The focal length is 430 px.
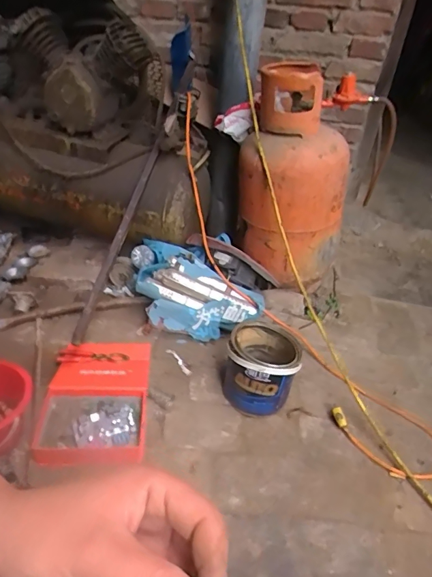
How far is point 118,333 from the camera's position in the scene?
1.158m

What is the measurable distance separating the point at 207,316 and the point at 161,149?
0.509 m

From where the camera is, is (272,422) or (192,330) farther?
(192,330)

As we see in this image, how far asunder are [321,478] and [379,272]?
0.796 m

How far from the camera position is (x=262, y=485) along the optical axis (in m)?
0.822

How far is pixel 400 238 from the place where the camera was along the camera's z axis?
5.017 feet

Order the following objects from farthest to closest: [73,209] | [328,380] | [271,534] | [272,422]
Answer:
[73,209], [328,380], [272,422], [271,534]

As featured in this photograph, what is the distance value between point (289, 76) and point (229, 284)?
53.6 cm

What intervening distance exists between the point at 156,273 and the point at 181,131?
426 millimetres

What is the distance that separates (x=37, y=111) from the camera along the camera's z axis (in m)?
1.296

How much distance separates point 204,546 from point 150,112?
4.712ft

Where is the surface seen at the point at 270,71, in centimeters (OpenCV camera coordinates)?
(13.6, -54.3, 106.9)

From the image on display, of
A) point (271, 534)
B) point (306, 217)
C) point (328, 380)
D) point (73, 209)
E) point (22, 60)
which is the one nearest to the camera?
point (271, 534)

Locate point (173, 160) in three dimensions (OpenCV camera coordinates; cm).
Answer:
(-12.3, -37.0, 123.5)

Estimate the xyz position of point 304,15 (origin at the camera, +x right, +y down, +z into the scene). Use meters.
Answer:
(0.271, -0.839, 1.309)

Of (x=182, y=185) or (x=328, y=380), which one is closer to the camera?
(x=328, y=380)

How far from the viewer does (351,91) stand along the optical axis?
3.555ft

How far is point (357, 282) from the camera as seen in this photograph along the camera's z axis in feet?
4.594

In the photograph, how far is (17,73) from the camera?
1464 mm

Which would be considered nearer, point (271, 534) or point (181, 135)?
point (271, 534)

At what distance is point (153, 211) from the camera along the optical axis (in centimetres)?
123.7

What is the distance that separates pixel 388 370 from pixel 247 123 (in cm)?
79.2

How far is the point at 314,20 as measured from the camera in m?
1.295
